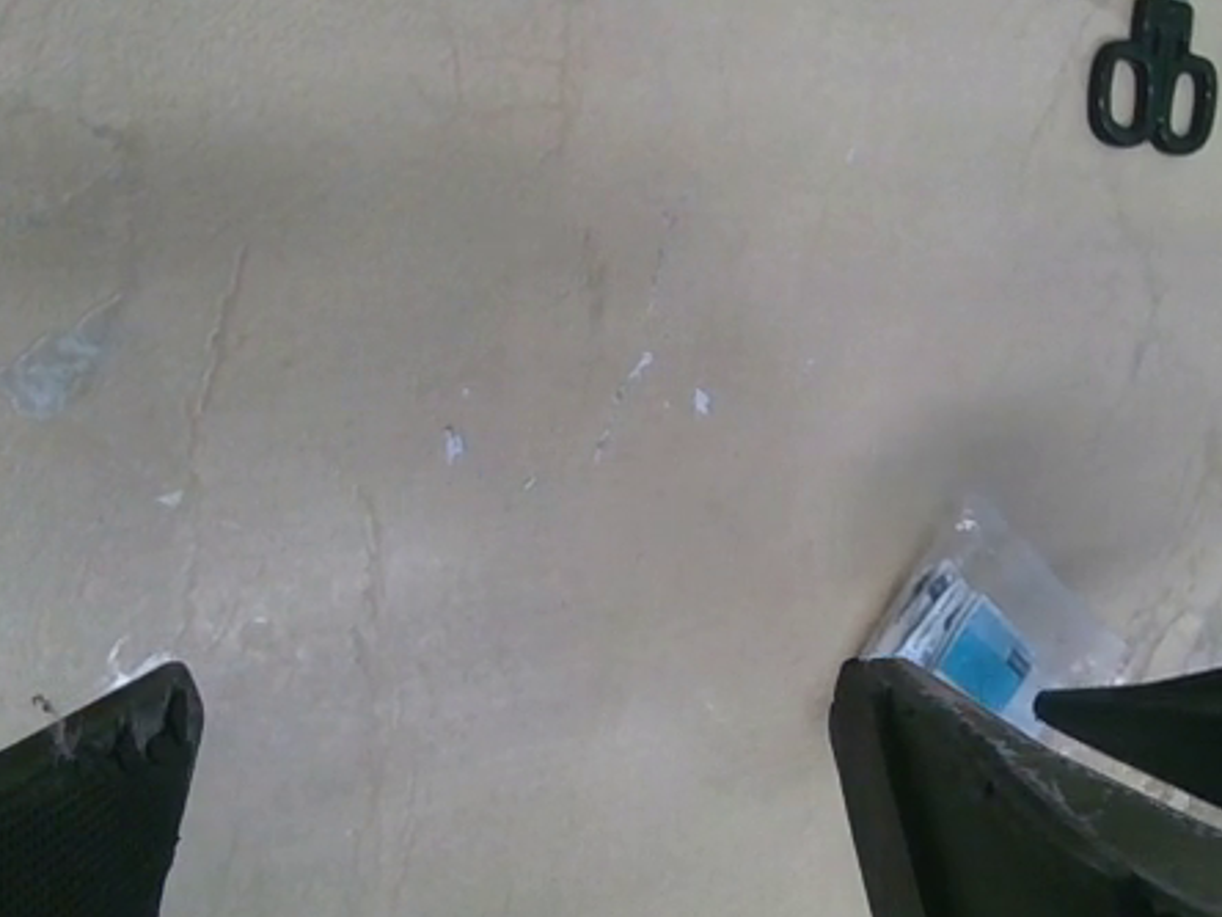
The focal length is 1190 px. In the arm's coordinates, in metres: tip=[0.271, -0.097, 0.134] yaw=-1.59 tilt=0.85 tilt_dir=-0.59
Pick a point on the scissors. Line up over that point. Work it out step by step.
Scissors: at (1154, 50)
Spot straight below the gripper: (257, 529)
Offset right in the image ≈ 0.292 m
Offset up in the image ≈ 0.130 m
Image right, in the arm's axes = (cos(yaw), sin(yaw)) = (cos(-1.59), sin(-1.59)) = (-0.019, -1.000)
Image up, in the arm's axes = (-sin(yaw), cos(yaw)) = (1.000, -0.019)
Move = offset right · image right + offset up · image up = 0.292 · (-0.019, -1.000) + 0.130 · (1.000, -0.019) = (0.124, -0.294) m
New position = tip + move = (0.271, -0.097) + (0.124, -0.294) = (0.395, -0.391) m
Distance to move = √(0.124² + (-0.294)²) = 0.319 m
Already lined up (within 0.02 m)? 0.319 ≥ 0.02, so no
